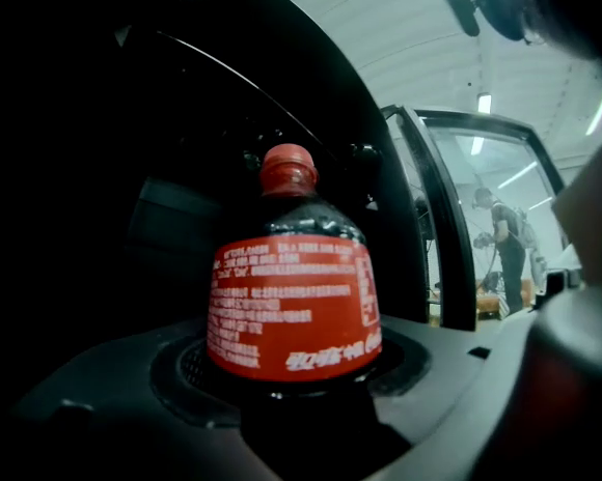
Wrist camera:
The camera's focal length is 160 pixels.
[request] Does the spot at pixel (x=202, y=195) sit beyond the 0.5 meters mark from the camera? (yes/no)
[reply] No.
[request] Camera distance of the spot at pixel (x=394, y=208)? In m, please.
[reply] Approximately 0.203 meters.
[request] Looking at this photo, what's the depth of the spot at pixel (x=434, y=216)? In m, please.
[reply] Approximately 0.171 meters.
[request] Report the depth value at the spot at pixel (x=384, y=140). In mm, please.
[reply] Approximately 221 millimeters.
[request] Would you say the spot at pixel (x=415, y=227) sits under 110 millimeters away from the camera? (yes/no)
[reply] No.
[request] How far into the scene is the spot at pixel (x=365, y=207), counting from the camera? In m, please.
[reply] Approximately 0.230 meters.
